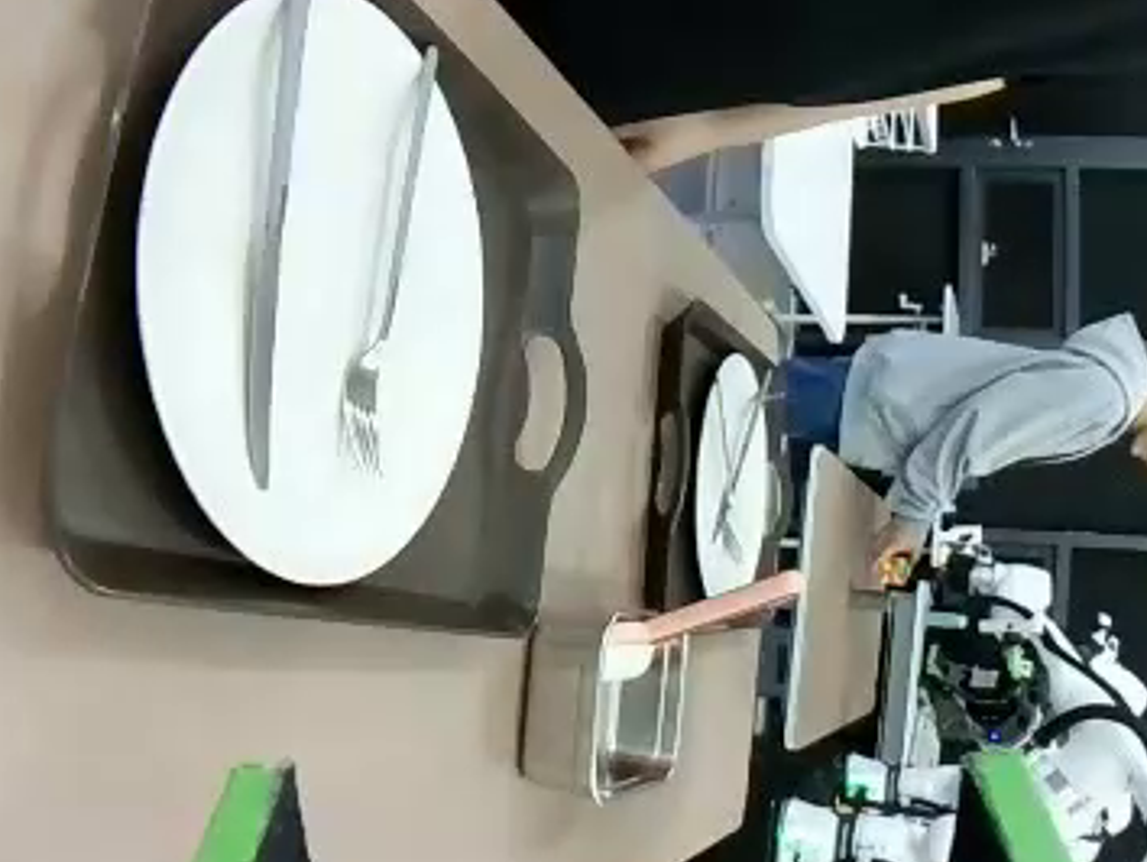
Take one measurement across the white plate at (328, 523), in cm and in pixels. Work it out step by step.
Actual span ≈ 23.9 cm
Opposite edges: (309, 14), (309, 581)
Span in pixels = 581 - 14 = 567 px
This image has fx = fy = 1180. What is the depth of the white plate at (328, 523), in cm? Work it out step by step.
Depth = focal length × actual span / span in pixels = 1180 × 23.9 / 567 = 49.7 cm
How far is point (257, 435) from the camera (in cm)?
45.4
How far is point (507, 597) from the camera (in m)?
0.68
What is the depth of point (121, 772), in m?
0.40
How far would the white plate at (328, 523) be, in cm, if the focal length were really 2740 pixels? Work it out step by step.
Depth = focal length × actual span / span in pixels = 2740 × 23.9 / 567 = 115.5 cm
